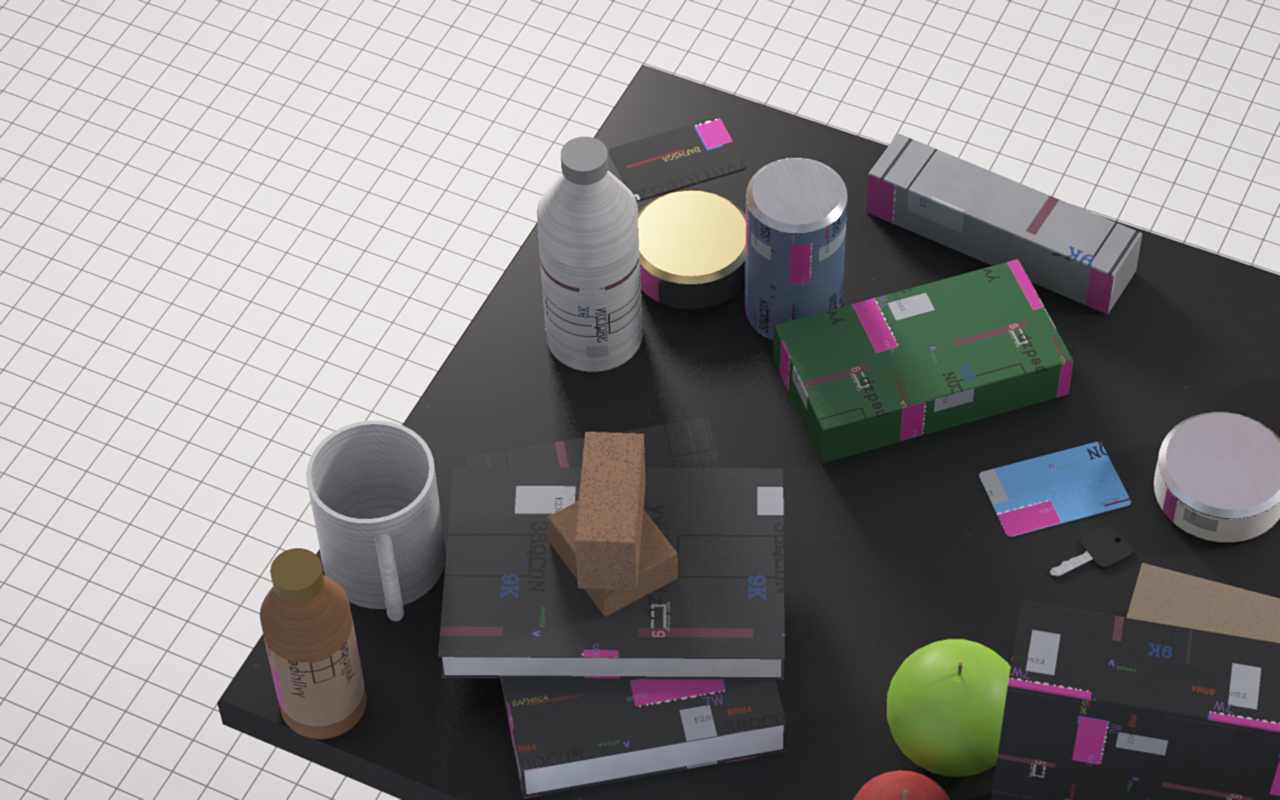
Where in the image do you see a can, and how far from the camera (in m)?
[794,242], 1.868 m

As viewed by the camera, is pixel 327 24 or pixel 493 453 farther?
pixel 327 24

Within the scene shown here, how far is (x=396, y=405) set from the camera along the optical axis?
2.874 m

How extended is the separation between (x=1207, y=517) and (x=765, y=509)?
282 mm

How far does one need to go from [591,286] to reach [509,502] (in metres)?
0.161

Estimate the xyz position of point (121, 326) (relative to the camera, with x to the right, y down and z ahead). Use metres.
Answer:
(-0.530, -0.075, 2.945)

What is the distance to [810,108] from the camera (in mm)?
3110

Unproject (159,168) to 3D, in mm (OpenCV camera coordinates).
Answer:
(-513, -247, 3079)

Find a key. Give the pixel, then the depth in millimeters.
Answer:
(1098,550), 1842 millimeters

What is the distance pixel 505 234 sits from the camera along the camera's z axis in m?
3.009

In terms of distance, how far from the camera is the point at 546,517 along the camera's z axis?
5.912 feet

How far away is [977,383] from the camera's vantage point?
1.884 metres

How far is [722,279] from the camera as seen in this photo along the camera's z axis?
1955 mm

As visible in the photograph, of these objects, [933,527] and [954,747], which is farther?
[933,527]

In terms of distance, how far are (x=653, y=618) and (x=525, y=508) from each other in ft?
0.380

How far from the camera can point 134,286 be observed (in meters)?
2.978

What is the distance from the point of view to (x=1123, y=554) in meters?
1.840

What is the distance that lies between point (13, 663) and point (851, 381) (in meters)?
1.116

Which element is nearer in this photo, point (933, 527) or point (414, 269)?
point (933, 527)
